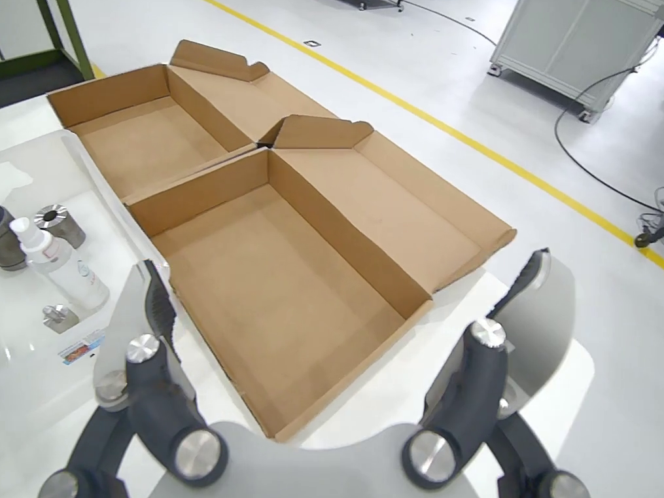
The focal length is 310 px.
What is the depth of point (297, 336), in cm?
37.3
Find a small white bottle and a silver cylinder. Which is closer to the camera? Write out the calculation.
Small white bottle: pixel (50, 254), depth ≈ 28.8 cm
Silver cylinder: pixel (53, 218), depth ≈ 38.8 cm
Depths: 28.8 < 38.8
Closer: small white bottle
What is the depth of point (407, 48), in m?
2.753
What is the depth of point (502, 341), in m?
0.080
